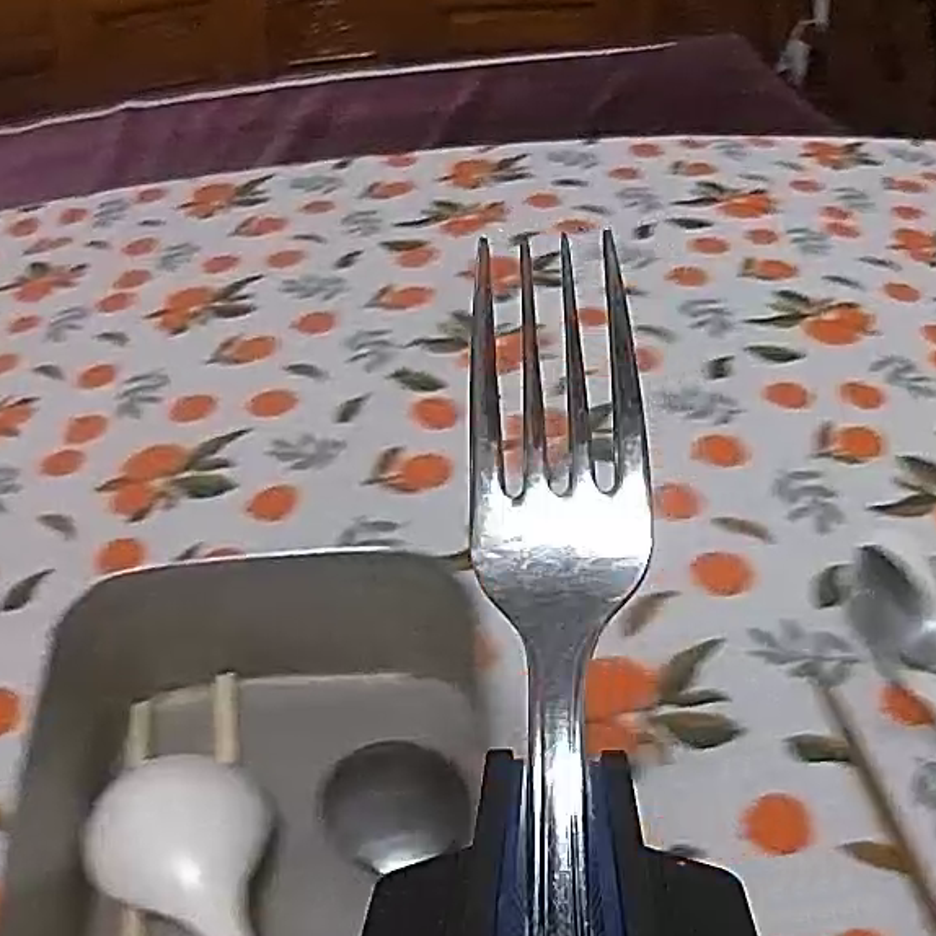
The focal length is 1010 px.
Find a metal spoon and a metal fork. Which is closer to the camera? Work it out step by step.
Metal spoon: pixel (392, 803), depth ≈ 27.6 cm
Metal fork: pixel (563, 545), depth ≈ 14.6 cm
Depths: 14.6 < 27.6
Answer: metal fork
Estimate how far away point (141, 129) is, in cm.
100.2
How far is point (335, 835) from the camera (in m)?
0.270
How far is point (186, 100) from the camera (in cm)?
106.5
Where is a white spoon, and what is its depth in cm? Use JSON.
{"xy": [173, 838], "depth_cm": 23.7}
